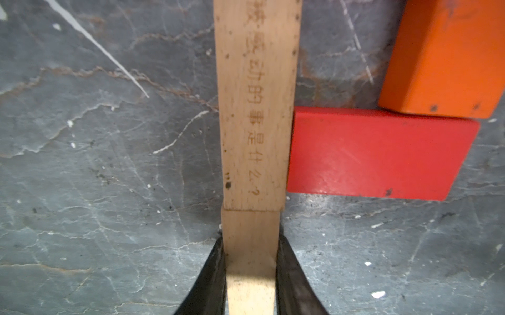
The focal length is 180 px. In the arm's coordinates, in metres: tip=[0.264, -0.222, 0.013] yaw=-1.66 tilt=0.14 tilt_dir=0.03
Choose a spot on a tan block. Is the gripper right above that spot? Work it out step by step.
Tan block: pixel (250, 236)
Going straight down, the gripper lands at: (252, 250)
Gap right in the picture ≈ 0.000 m
Gap up in the picture ≈ 0.021 m
Picture right, in the arm's axes = (cos(yaw), sin(yaw)) = (cos(-1.66), sin(-1.66)) = (-0.089, -0.996)
Picture up, in the arm's axes = (-sin(yaw), cos(yaw)) = (0.996, -0.089)
Move = gap right · picture right + gap up · picture up = 0.000 · (-0.089, -0.996) + 0.021 · (0.996, -0.089) = (0.021, -0.002) m
Goal = tip + move = (0.264, -0.222) + (0.021, -0.002) = (0.285, -0.224) m
Length of the move = √(0.021² + (-0.002)²) = 0.021 m
Lined up (within 0.02 m)? 0.021 ≥ 0.02, so no
